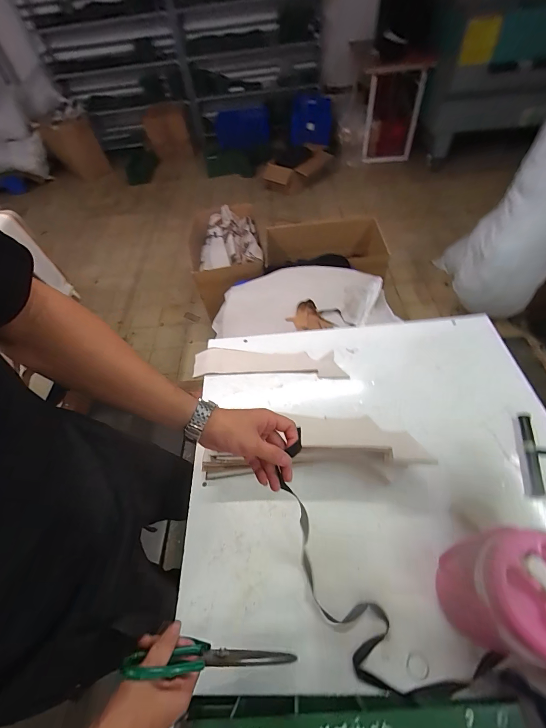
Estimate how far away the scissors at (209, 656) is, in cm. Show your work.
Edges: (122, 677), (292, 653)
Actual span across the line of sight: about 22.4 cm
Apparent span = sqrt((292 - 122)^2 + (677 - 653)^2) = 172 px
Focal length: about 310 px
Depth = focal length * actual span / apparent span = 310 * 22.4 / 172 = 40.4 cm
